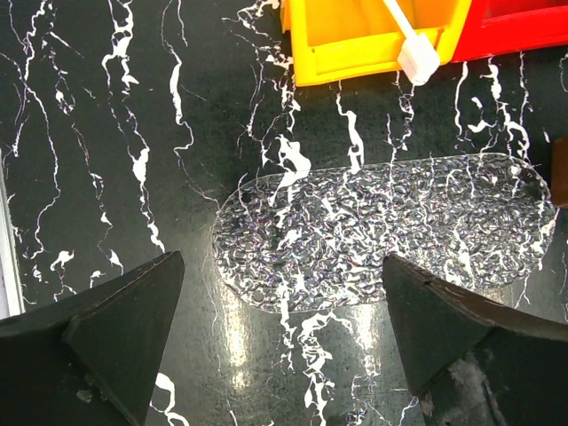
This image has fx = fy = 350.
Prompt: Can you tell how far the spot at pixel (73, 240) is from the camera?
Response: 0.284 m

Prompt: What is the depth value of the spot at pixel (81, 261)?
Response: 0.285 m

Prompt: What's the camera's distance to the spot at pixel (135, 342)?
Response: 0.103 m

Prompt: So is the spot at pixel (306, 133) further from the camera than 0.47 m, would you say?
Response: no

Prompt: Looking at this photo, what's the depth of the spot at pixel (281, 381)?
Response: 0.301 m

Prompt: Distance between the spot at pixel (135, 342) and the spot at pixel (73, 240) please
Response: 0.223 m

